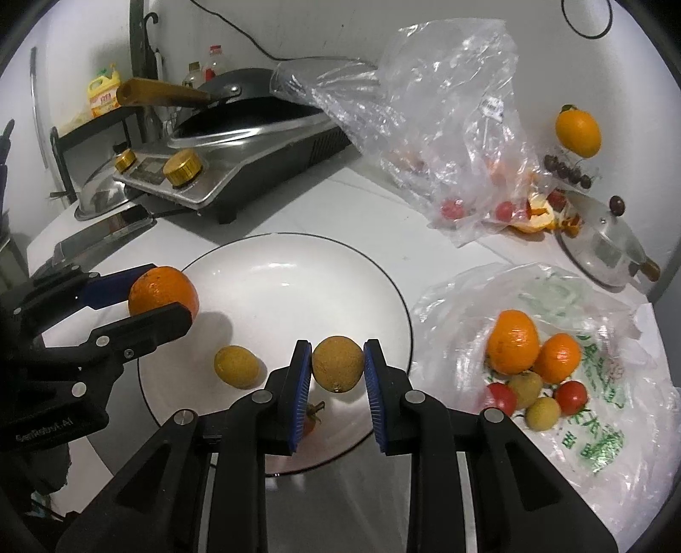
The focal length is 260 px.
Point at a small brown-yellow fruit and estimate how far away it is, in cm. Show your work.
Pixel: (337, 364)
Endpoints: (338, 335), (338, 393)
Apparent size = 393 − 335 = 58 px
True size ≈ 2.6 cm
Depth = focal length × true size / apparent size = 260 × 2.6 / 58 = 11.7 cm
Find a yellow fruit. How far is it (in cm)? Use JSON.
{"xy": [236, 366], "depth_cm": 13.0}
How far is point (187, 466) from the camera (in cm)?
4.7
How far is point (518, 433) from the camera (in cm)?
5.3
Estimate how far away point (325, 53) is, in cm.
44.1
